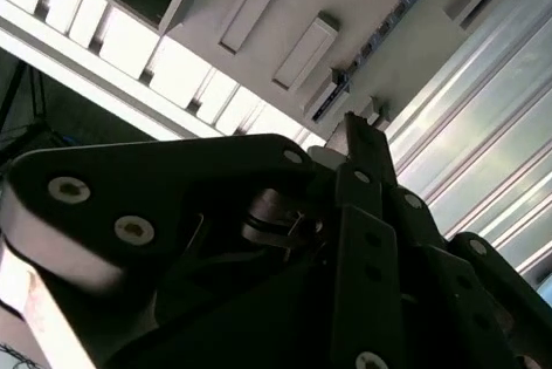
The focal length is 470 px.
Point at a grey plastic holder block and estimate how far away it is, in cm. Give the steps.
Pixel: (321, 34)
Edges: (282, 87), (331, 20)
Span in pixels = sqrt((331 - 282)^2 + (87 - 20)^2) = 83 px
Real span ≈ 5.6 cm
Distance from the camera = focal length * real span / span in pixels = 470 * 5.6 / 83 = 31.7 cm
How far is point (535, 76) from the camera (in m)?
0.327
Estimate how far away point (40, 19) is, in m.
0.321
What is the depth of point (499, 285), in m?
0.114
